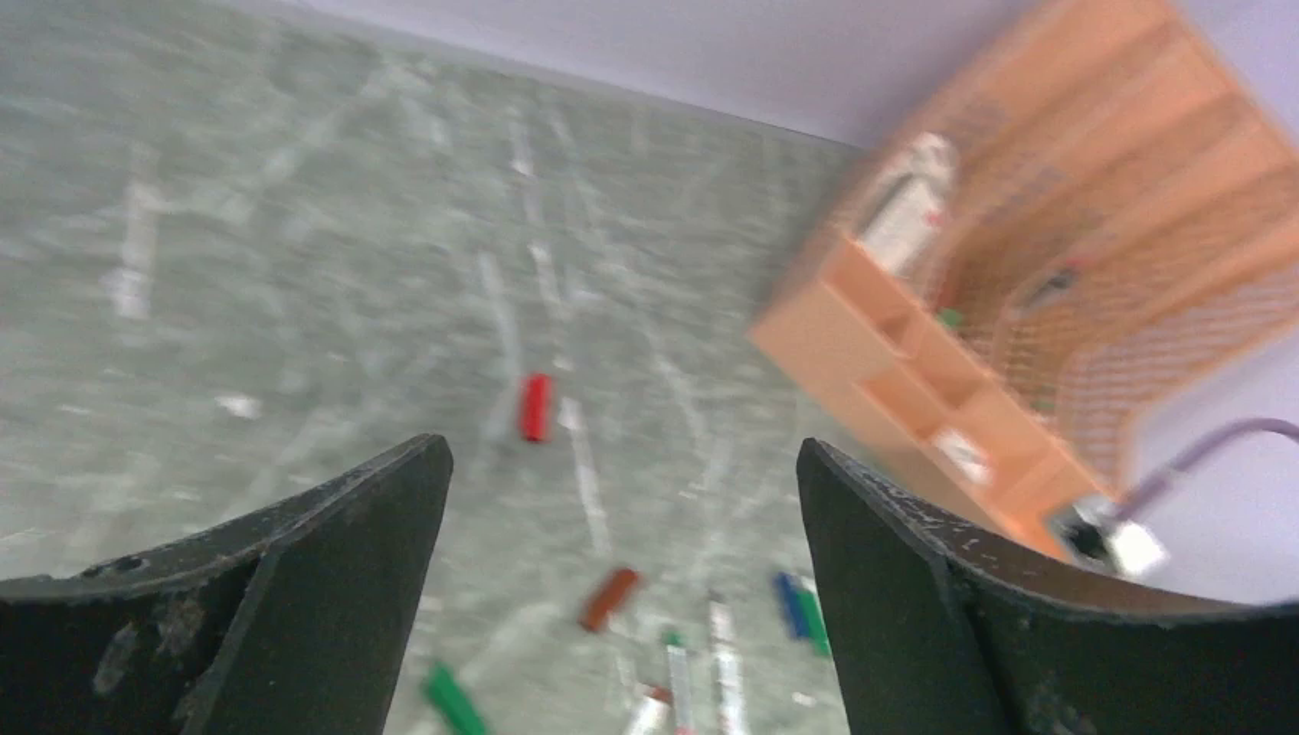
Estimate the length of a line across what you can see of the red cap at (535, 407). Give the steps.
True span ≈ 4.2 cm
Edges: (533, 442), (539, 373)
Apparent span = √((539 - 533)² + (442 - 373)²) = 69 px
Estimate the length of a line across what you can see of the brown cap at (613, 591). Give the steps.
True span ≈ 4.3 cm
Edges: (585, 629), (631, 568)
Apparent span = √((631 - 585)² + (629 - 568)²) = 76 px
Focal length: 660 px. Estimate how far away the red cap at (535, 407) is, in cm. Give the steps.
Distance = focal length · true span / apparent span = 660 · 4.2 / 69 = 40.2 cm
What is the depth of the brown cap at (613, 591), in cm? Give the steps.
Distance = focal length · true span / apparent span = 660 · 4.3 / 76 = 37.3 cm
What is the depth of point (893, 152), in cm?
59.1
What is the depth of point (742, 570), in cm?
43.1
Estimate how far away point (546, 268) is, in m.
0.45
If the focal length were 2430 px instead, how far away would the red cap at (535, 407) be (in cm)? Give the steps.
Distance = focal length · true span / apparent span = 2430 · 4.2 / 69 = 147.9 cm
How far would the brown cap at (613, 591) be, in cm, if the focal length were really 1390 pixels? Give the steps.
Distance = focal length · true span / apparent span = 1390 · 4.3 / 76 = 78.6 cm
